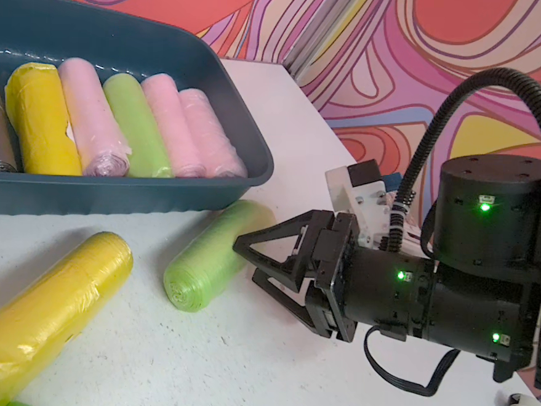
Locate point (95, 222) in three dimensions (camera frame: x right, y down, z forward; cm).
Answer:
(-16.6, 1.7, 36.9)

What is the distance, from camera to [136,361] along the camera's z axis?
317 millimetres

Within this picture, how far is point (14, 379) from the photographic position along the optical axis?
0.707ft

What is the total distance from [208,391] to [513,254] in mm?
231

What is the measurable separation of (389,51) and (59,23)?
54.8 centimetres

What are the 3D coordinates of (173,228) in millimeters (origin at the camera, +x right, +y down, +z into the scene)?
(-102, 25, 426)

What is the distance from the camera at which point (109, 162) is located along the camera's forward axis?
0.371m

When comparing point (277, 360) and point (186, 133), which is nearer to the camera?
point (277, 360)

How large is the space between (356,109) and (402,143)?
10.1 cm

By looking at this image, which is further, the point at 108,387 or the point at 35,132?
the point at 35,132

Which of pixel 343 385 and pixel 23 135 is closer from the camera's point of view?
pixel 23 135

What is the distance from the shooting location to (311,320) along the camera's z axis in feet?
1.334

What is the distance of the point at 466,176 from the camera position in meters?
0.314

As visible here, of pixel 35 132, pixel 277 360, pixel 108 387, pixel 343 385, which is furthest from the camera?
pixel 343 385

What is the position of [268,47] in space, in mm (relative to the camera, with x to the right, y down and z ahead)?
(-13, -271, 818)

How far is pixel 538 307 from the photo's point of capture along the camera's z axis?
0.322 m

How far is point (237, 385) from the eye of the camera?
0.365 m

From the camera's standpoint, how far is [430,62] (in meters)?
0.748

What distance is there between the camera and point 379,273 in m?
0.353

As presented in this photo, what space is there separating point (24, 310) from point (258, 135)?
32.5cm

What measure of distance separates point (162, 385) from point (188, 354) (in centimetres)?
3.9

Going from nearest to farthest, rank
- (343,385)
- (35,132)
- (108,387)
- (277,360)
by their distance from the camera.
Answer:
(108,387) < (35,132) < (277,360) < (343,385)

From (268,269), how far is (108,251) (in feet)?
0.477
